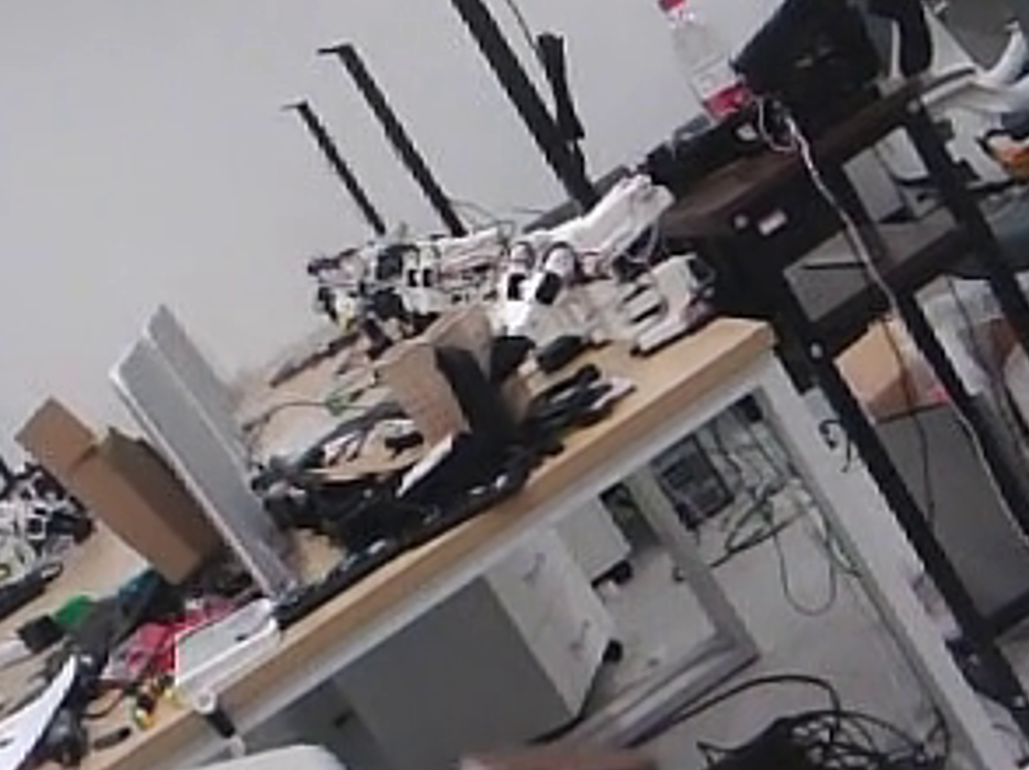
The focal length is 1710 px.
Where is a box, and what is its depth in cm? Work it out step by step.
Pixel: (117, 477)
Edge pixels: (43, 404), (202, 562)
Span in the image = sqrt((202 - 43)^2 + (562 - 404)^2) = 224 px
Actual span ≈ 28.6 cm
Depth = focal length * actual span / span in the image = 1710 * 28.6 / 224 = 218.3 cm
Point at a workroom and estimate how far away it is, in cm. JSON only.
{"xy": [561, 638], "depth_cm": 335.8}
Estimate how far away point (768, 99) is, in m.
2.055
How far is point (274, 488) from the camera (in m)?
2.436
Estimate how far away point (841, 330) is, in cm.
214.2
